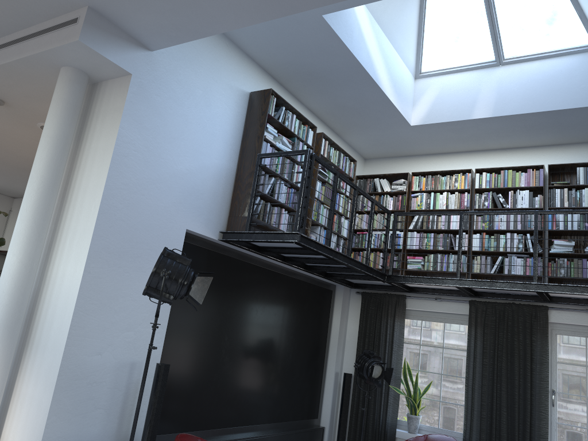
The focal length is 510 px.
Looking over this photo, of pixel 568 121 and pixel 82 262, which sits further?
pixel 568 121

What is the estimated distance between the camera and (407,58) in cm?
666

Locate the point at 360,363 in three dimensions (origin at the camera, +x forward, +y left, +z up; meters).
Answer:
(6.49, -0.85, -2.08)

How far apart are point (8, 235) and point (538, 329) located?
942 centimetres

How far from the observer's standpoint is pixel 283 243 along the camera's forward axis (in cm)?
530

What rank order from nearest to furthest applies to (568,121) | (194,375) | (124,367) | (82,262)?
(82,262)
(124,367)
(194,375)
(568,121)

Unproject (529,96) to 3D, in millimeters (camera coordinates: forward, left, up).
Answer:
(6111, -2831, 1241)

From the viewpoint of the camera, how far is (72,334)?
3775 millimetres

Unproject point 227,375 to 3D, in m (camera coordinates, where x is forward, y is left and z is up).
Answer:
(5.43, 0.71, -1.87)

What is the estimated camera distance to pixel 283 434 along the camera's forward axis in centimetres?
614

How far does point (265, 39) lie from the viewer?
5336 mm

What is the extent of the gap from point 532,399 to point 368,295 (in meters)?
2.44

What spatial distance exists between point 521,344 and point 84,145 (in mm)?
5424

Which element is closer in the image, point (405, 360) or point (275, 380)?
point (275, 380)

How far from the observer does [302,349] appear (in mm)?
6727

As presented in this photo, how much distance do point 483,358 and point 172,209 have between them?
4313mm

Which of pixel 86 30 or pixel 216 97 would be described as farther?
pixel 216 97

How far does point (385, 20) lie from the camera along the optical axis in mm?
5991

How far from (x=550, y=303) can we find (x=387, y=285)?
2.11 metres

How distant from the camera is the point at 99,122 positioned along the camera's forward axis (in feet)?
14.3

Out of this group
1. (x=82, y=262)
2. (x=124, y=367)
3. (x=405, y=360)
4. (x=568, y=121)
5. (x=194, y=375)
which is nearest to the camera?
(x=82, y=262)

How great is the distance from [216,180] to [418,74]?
340 centimetres

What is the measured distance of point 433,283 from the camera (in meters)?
6.17
